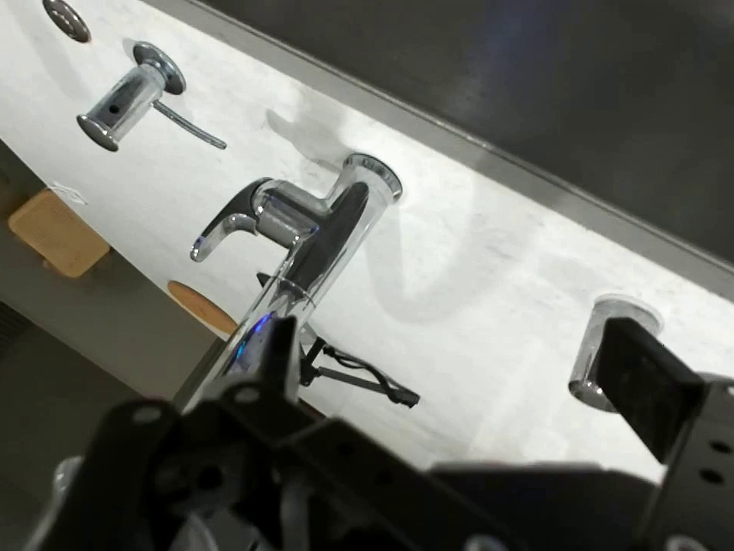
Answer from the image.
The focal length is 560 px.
The soap dispenser at (128, 103) vs the point at (160, 308): is the first one farther from the camera?
=> Nope
Is the point at (154, 378) farther from the camera than the point at (79, 186)?
=> Yep
How far apart, point to point, are the soap dispenser at (128, 103) and the point at (79, 186)? Answer in cm.
=> About 60cm
Looking at this photo, is the point at (10, 166) or the point at (297, 288) farther from where the picture was taken?
=> The point at (10, 166)
Looking at this photo, is the point at (77, 206) farther from the camera than the point at (11, 475)?
=> Nope
